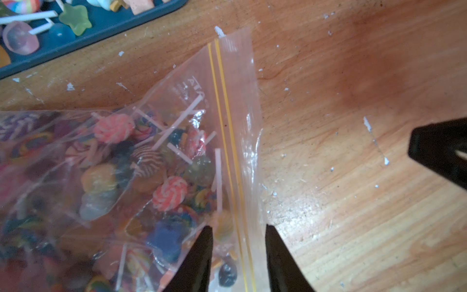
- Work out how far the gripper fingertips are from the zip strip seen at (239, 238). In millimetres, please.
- About 45 millimetres
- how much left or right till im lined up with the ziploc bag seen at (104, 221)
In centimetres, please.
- 9.2 centimetres to the left
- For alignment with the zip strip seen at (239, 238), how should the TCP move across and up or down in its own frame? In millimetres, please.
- 2 millimetres to the right; 39 millimetres down
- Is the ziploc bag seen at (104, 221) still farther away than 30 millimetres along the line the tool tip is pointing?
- No
